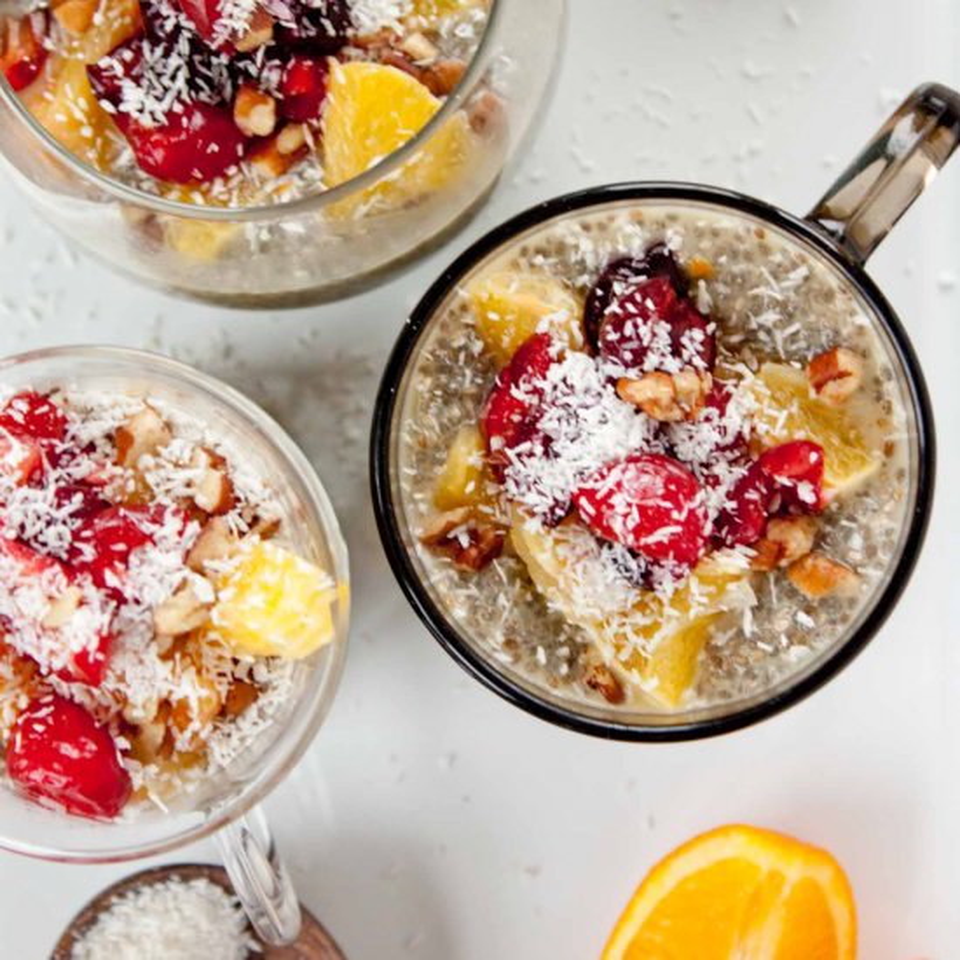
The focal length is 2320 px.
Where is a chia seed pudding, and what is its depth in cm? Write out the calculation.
Pixel: (653, 459)
Edges: (398, 452), (908, 463)
Size in pixels = √((908 - 398)² + (463 - 452)²) = 510 px
Real size ≈ 8.2 cm
Distance = focal length · real size / size in pixels = 2320 · 8.2 / 510 = 37.3 cm
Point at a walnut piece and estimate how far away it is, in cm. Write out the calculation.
Pixel: (667, 393)
Edges: (618, 395), (709, 391)
Size in pixels = √((709 - 618)² + (395 - 391)²) = 91 px
Real size ≈ 1.4 cm
Distance = focal length · real size / size in pixels = 2320 · 1.4 / 91 = 35.7 cm
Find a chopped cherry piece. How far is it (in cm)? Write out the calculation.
Pixel: (517, 400)
Edges: (493, 466), (541, 334)
Size in pixels = √((541 - 493)² + (466 - 334)²) = 140 px
Real size ≈ 2.2 cm
Distance = focal length · real size / size in pixels = 2320 · 2.2 / 140 = 36.5 cm
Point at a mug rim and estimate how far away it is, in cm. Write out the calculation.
Pixel: (486, 664)
Edges: (376, 501), (931, 428)
Size in pixels = √((931 - 376)² + (501 - 428)²) = 560 px
Real size ≈ 9.1 cm
Distance = focal length · real size / size in pixels = 2320 · 9.1 / 560 = 37.7 cm
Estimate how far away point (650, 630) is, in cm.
36.7
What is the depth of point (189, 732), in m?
0.368
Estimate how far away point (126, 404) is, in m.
0.380
